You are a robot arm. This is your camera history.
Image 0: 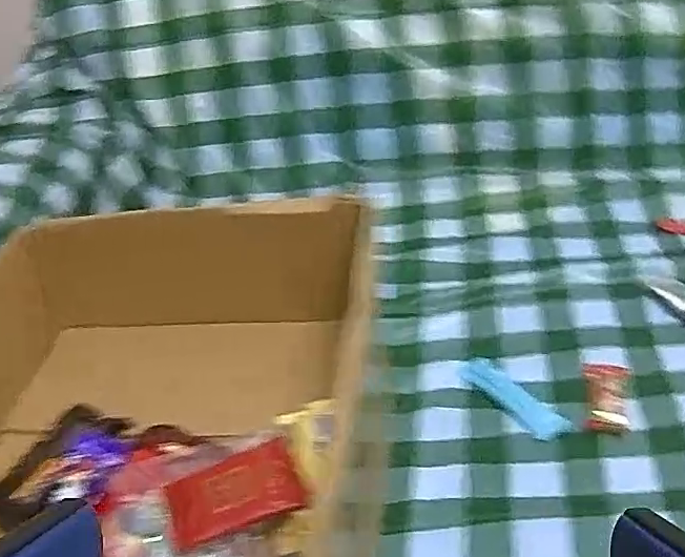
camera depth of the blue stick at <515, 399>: 0.53 metres
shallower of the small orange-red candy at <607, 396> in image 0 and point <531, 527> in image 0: Point <531, 527> in image 0
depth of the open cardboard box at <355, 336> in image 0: 0.41 metres
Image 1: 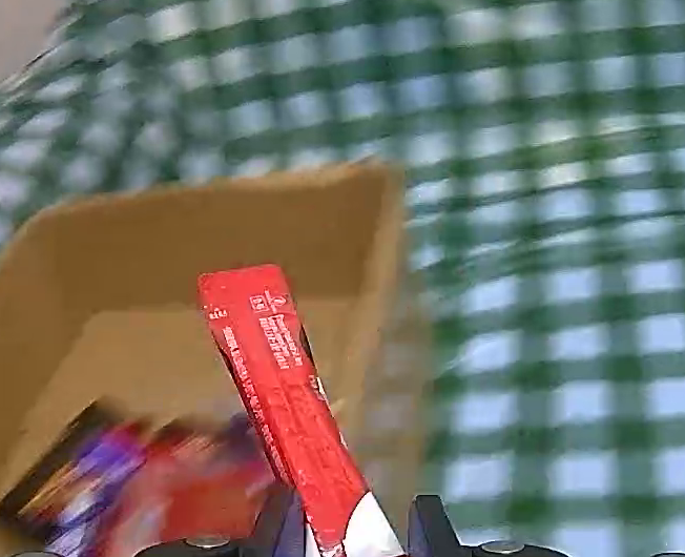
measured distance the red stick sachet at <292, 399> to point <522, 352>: 0.39 metres
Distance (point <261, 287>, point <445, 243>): 0.47 metres
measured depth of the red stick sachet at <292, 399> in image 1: 0.15 metres
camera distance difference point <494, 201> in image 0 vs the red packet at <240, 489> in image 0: 0.35 metres
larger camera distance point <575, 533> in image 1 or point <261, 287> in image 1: Point <575, 533> in image 1
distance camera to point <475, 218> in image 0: 0.76 metres
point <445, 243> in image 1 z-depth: 0.63 metres
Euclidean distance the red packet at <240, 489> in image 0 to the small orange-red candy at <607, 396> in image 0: 0.26 metres
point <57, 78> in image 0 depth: 0.79 metres
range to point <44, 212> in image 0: 0.66 metres
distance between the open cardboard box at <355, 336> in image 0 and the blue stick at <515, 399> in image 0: 0.18 metres
